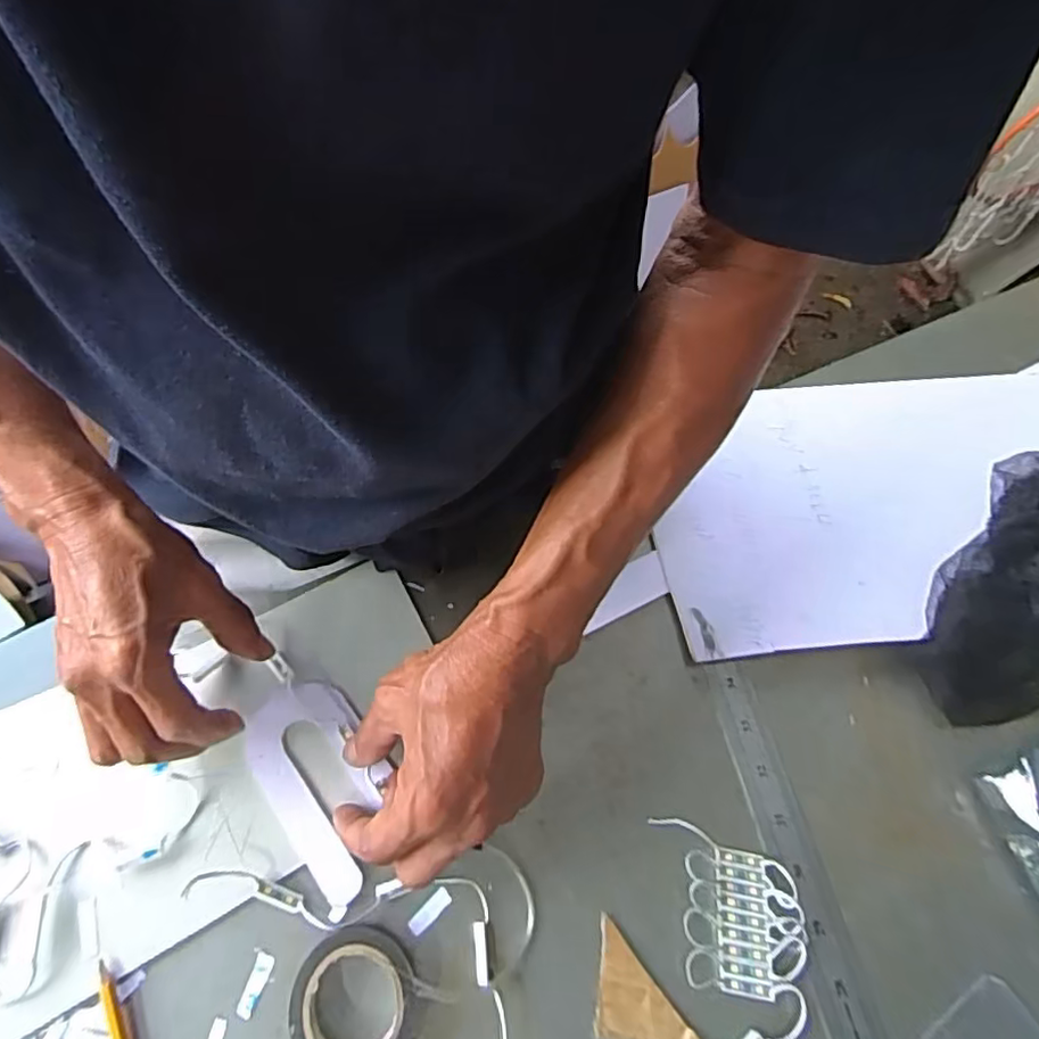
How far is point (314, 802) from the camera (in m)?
0.360
